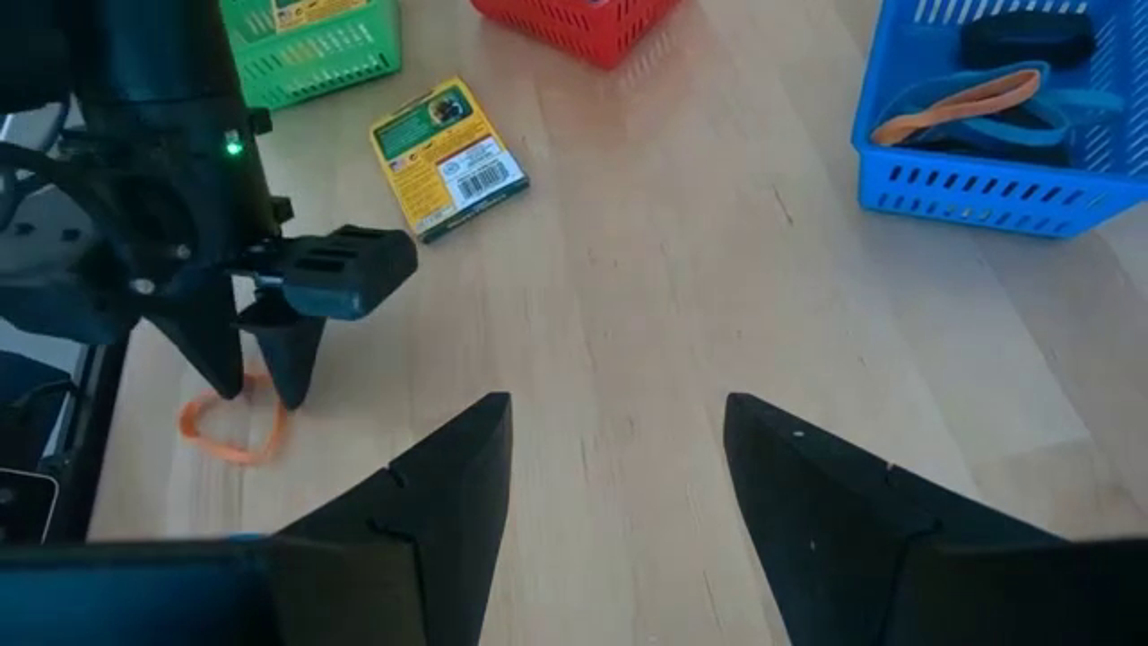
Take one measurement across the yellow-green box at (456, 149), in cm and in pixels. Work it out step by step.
Physical size ≈ 7.2 cm
Edge pixels: (392, 189), (493, 128)
Size in pixels = √((493 − 392)² + (189 − 128)²) = 118 px
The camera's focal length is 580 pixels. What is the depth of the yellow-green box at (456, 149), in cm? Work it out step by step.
Distance from the camera = focal length × physical size ÷ size in pixels = 580 × 7.2 ÷ 118 = 35.4 cm
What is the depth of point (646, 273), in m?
0.30
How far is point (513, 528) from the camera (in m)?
0.26
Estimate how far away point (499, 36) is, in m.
0.40
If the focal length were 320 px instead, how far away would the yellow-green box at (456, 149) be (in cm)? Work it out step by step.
Distance from the camera = focal length × physical size ÷ size in pixels = 320 × 7.2 ÷ 118 = 19.5 cm
